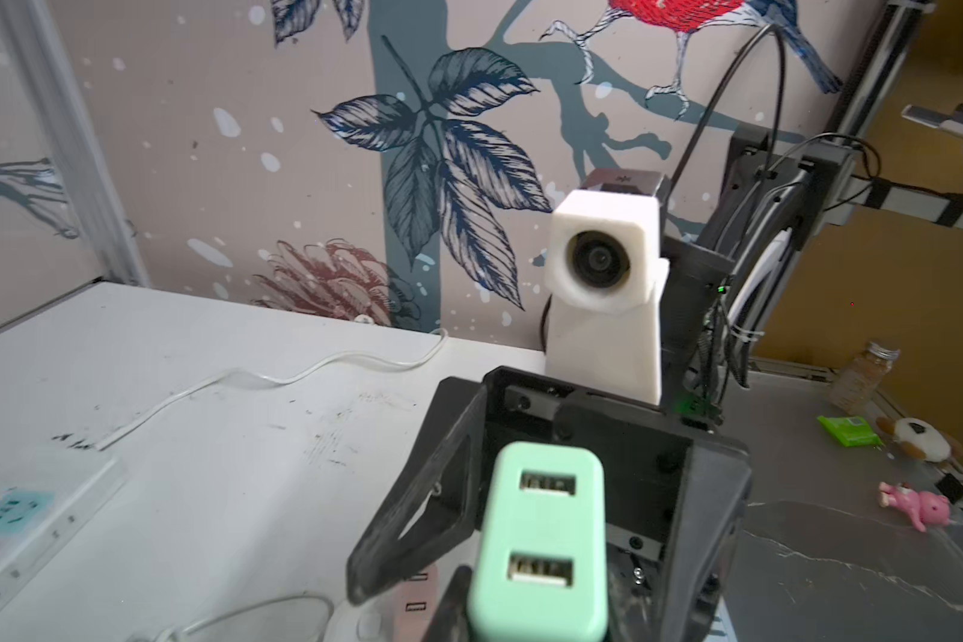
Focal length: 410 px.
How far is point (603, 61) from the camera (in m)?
0.486
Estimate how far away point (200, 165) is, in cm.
56.7
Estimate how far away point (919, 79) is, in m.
0.507
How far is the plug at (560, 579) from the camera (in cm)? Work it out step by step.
True size ~ 2.4 cm
Opposite edges: (477, 565), (607, 587)
Apparent size = sqrt((607 - 477)**2 + (587 - 565)**2) = 132 px
Depth = focal length * true size / apparent size = 410 * 2.4 / 132 = 7.5 cm
